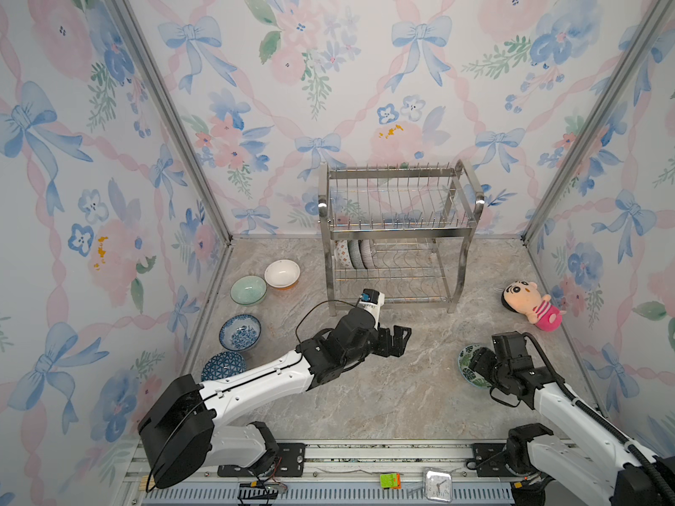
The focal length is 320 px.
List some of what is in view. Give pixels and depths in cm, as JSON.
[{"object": "pale green bowl", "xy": [247, 290], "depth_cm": 103.9}]
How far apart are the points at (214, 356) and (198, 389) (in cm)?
45.6
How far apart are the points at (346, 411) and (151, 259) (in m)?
0.65
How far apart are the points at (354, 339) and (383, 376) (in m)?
0.34
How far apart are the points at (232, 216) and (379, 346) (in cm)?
81.2
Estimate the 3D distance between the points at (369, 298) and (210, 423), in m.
0.38
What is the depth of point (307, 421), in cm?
81.2
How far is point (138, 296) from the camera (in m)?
0.76
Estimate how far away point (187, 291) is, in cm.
99.6
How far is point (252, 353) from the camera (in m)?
0.93
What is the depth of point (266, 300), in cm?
104.4
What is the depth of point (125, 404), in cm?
72.7
